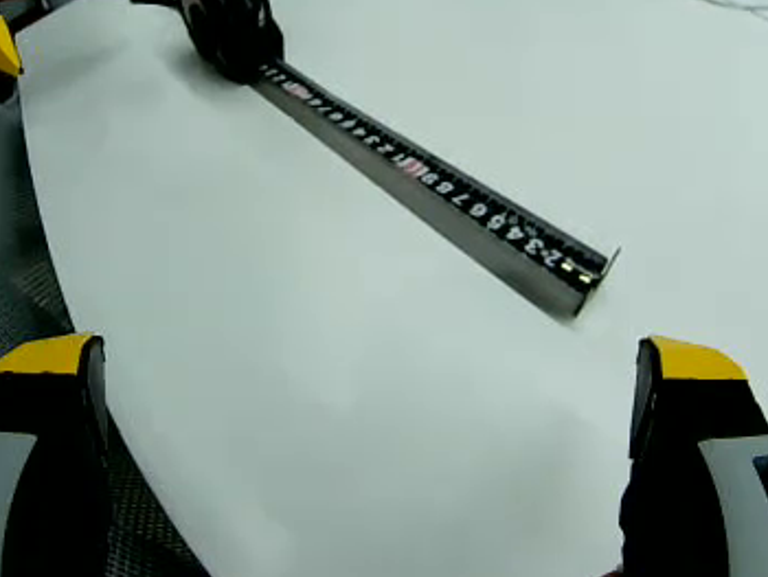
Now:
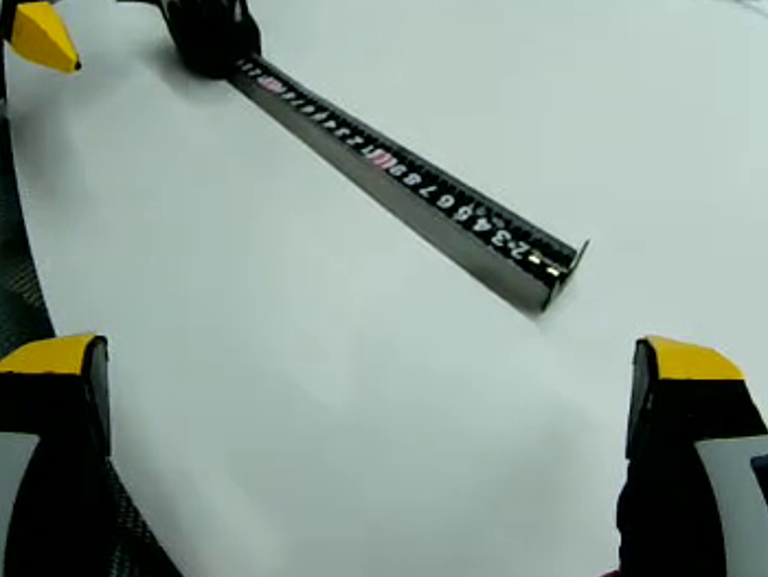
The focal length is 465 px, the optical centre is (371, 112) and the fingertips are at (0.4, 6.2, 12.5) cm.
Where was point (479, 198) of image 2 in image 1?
[511, 207]
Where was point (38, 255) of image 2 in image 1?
[57, 260]
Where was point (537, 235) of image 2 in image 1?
[569, 243]
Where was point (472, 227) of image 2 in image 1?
[506, 235]
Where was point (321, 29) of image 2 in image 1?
[342, 32]
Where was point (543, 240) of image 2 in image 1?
[574, 248]
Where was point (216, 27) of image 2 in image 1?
[240, 32]
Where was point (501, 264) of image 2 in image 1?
[534, 271]
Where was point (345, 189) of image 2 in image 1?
[374, 196]
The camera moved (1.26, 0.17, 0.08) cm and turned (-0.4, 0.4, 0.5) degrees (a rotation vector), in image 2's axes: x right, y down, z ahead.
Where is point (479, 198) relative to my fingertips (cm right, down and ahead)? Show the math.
Match in image 1: (511, 207)
Lens distortion: too large to triangulate
Estimated depth ~ 18.9 cm
Right of the camera ~ 4.5 cm
Down from the camera ~ 3.6 cm
Offset = (right, down, depth) - fingertips = (4.5, 3.6, 18.9) - (0.4, 6.2, 12.5) = (4.1, -2.6, 6.4) cm
Between the fingers? no
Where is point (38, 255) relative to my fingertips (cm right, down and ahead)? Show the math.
Match in image 1: (57, 260)
Lens distortion: too large to triangulate
Estimated depth ~ 18.6 cm
Right of the camera ~ -17.1 cm
Down from the camera ~ 7.3 cm
Offset = (right, down, depth) - fingertips = (-17.1, 7.3, 18.6) - (0.4, 6.2, 12.5) = (-17.5, 1.1, 6.1) cm
Between the fingers? no
